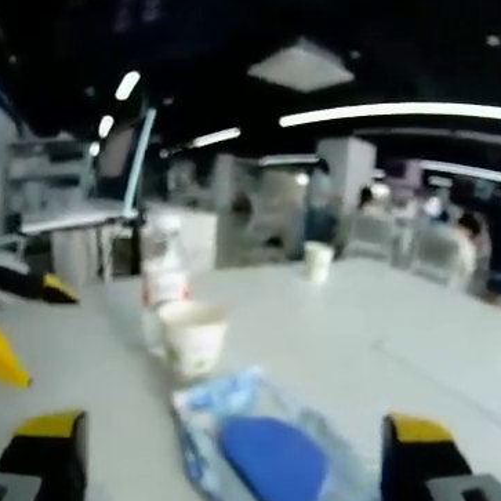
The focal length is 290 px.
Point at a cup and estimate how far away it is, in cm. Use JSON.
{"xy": [203, 344], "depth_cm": 28.7}
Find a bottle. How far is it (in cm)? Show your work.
Location: (166, 276)
Opposite edges: (144, 284), (188, 282)
Size in pixels = √((188 − 144)² + (284 − 282)²) = 44 px
Actual size ≈ 5.2 cm
Distance from the camera = focal length × actual size ÷ size in pixels = 290 × 5.2 ÷ 44 = 34.3 cm
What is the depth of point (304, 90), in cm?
314.3
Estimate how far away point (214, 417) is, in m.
0.26
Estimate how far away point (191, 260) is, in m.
2.15
